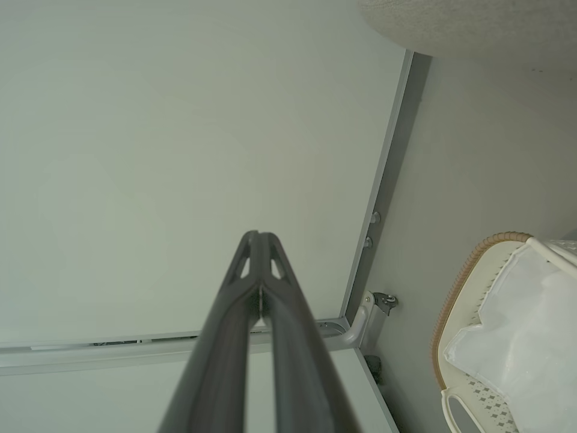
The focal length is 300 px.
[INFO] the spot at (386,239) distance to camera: 902 mm
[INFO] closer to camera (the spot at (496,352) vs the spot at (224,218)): the spot at (496,352)
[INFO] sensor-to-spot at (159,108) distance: 582 mm
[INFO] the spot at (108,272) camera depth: 724 mm
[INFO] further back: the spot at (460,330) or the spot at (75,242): the spot at (75,242)
